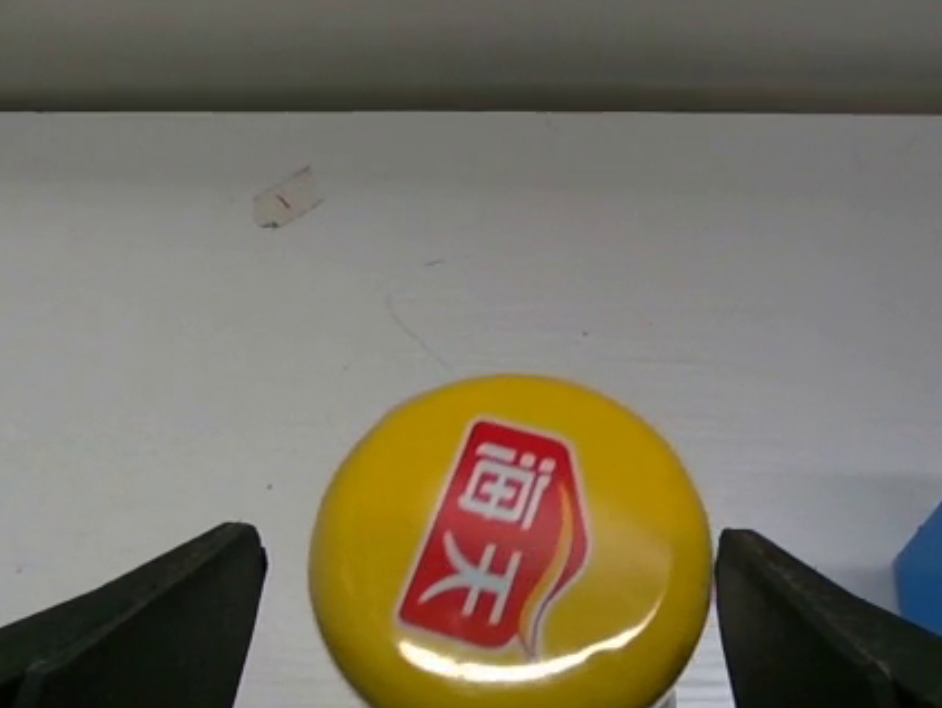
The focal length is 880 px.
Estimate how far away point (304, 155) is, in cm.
35.8
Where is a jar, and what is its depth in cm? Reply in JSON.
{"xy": [510, 557], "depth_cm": 6.7}
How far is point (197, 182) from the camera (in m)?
0.353
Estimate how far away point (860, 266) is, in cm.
32.0
